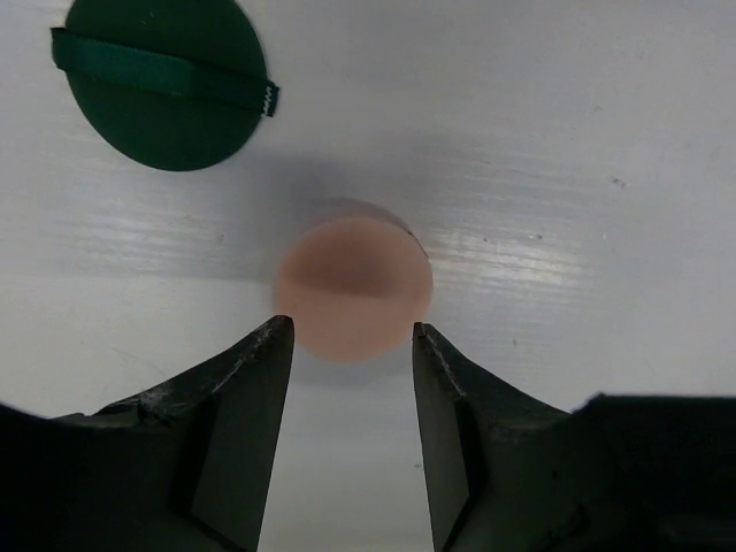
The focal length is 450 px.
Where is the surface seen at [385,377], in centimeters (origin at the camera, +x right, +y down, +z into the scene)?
(0.8, 4.2, 19.6)

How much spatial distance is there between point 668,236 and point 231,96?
17.3 centimetres

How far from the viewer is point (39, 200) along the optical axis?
0.140 metres

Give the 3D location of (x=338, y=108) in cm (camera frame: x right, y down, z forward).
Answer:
(-0.9, -5.3, 14.0)

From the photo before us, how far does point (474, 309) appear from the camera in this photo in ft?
0.609

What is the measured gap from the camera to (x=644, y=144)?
161mm

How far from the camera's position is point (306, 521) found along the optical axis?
239mm

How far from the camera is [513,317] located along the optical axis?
191mm

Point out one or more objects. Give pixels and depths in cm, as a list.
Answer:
- green disc (161, 86): 12.0 cm
- peach puff (354, 276): 16.3 cm

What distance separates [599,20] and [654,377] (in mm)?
170

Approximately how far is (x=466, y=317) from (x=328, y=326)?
5.8cm

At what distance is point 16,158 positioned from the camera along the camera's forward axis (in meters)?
0.133

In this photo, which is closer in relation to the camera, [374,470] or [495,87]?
[495,87]

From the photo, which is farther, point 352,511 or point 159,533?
point 352,511

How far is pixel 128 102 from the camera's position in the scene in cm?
12.6

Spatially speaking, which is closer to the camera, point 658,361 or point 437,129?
point 437,129

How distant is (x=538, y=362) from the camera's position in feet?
0.675

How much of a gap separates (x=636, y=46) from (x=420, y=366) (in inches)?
4.88
